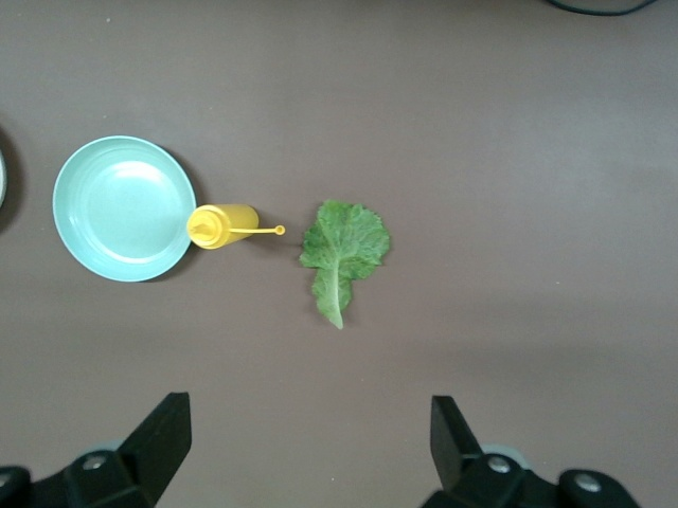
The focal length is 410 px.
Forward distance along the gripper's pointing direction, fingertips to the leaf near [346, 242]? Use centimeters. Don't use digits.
Forty-one centimetres.

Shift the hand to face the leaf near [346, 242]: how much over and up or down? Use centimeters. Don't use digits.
Two centimetres right and three centimetres up.

